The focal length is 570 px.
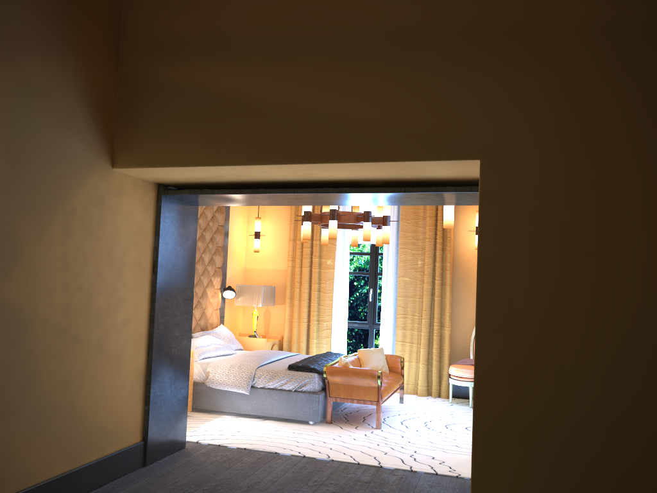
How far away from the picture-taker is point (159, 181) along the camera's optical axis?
4393mm

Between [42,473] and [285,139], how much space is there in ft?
8.26

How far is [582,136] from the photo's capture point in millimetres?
3113

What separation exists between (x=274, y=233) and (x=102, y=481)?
17.3 ft

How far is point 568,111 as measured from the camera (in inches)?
124

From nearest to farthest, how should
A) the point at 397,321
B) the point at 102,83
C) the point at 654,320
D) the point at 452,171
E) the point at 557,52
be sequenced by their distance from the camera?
the point at 654,320
the point at 557,52
the point at 452,171
the point at 102,83
the point at 397,321

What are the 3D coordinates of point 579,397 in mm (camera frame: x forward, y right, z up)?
(3034, 1340, -739)

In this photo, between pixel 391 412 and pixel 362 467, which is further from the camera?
pixel 391 412

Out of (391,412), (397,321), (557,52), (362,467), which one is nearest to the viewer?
(557,52)

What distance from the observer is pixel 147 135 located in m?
3.91

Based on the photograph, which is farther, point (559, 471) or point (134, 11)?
point (134, 11)

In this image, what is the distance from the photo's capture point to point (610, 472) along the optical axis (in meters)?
2.97

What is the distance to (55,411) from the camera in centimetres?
351

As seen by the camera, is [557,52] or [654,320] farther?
[557,52]

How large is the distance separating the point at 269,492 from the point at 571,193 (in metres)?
2.76

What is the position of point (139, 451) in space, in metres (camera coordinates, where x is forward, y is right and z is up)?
(4.33, -1.44, -1.47)

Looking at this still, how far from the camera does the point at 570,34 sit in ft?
10.4

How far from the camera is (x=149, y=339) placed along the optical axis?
4434mm

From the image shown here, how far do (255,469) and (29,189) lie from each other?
2.61m

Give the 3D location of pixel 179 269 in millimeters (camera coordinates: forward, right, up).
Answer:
(4773, -1246, -96)

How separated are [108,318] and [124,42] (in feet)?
6.40

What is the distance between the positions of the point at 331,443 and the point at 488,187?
3.02 meters

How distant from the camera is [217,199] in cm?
459
